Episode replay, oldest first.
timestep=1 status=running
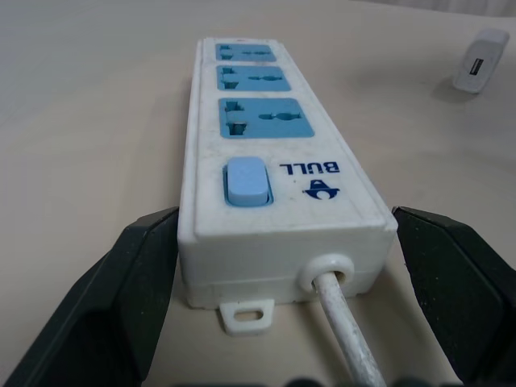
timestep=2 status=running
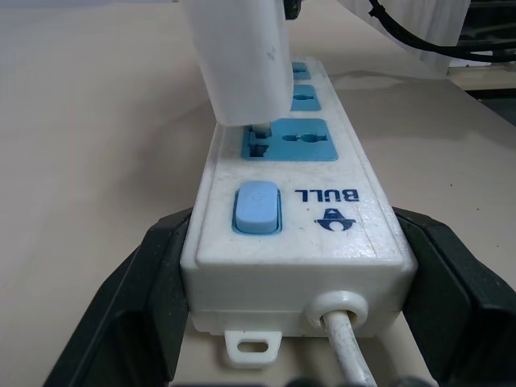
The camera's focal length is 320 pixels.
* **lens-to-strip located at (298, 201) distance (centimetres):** 9.0
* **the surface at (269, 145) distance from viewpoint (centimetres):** 11.4
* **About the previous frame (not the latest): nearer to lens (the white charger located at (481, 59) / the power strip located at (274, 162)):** power strip
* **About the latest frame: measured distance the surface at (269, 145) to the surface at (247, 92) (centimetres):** 2.7
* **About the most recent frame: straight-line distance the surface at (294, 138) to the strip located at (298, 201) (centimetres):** 3.8
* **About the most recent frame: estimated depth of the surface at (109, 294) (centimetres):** 6.3
